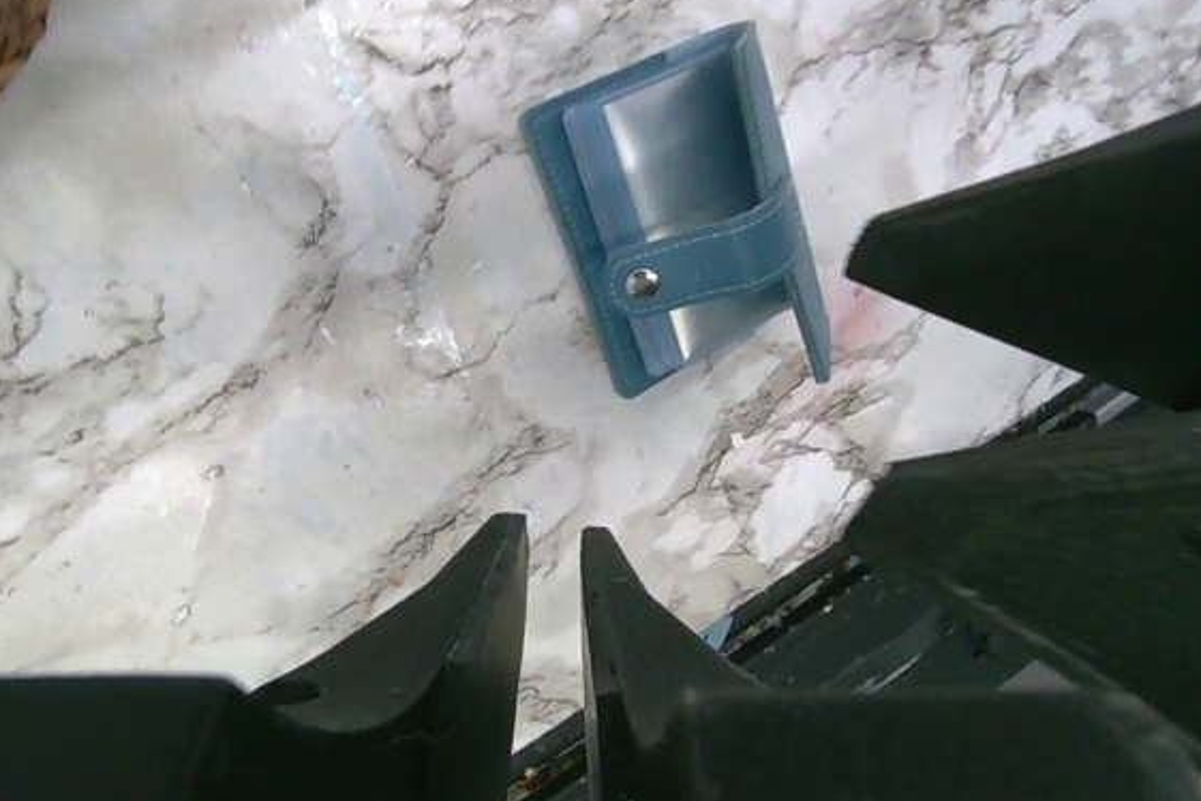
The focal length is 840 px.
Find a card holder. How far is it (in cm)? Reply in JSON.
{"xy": [664, 163], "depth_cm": 27.3}
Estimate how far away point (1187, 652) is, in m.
0.096
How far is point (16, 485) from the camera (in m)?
0.217
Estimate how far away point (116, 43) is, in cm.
20.5
